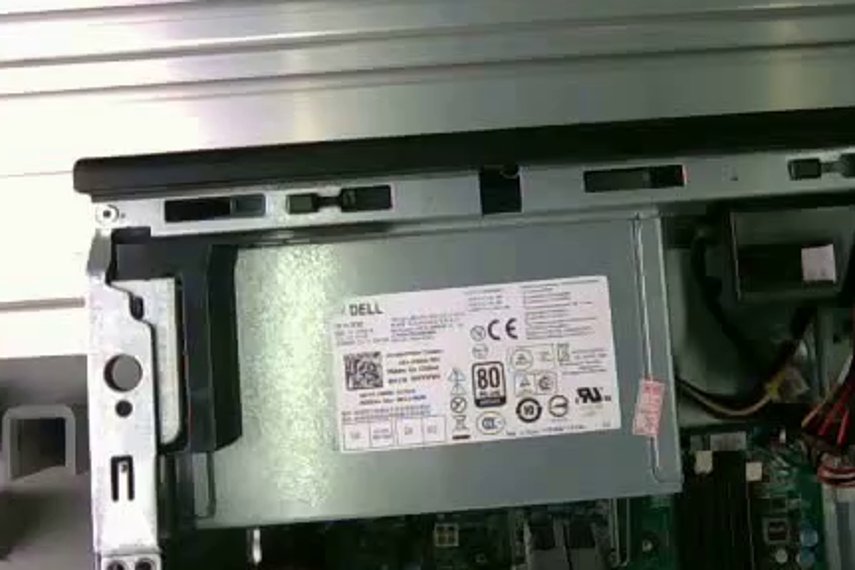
| true width of the grey power supply box | 7.7 centimetres |
| the grey power supply box depth value | 21.6 centimetres |
| the grey power supply box len | 11.8 centimetres |
